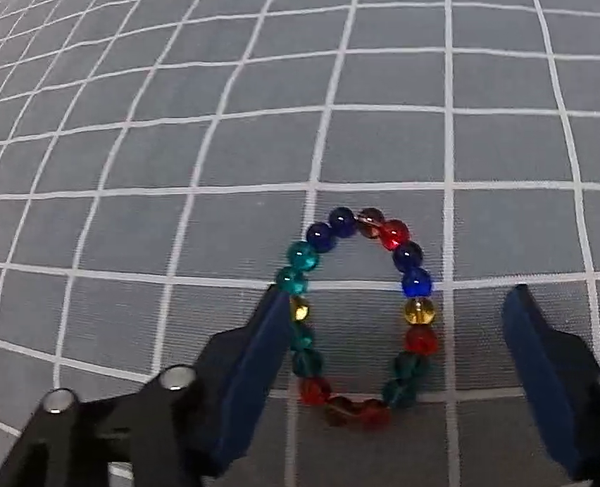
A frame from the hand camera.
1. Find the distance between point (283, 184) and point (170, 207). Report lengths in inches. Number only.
1.9
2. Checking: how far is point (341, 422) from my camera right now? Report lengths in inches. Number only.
5.0
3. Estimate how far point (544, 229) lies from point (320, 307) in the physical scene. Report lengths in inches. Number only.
3.2
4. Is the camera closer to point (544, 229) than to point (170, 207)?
yes
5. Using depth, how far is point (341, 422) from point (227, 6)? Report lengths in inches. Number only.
8.7
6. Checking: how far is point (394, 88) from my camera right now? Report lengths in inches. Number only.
6.8
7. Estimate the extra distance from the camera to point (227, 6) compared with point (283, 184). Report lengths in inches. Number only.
2.3
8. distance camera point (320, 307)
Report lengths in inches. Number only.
5.6
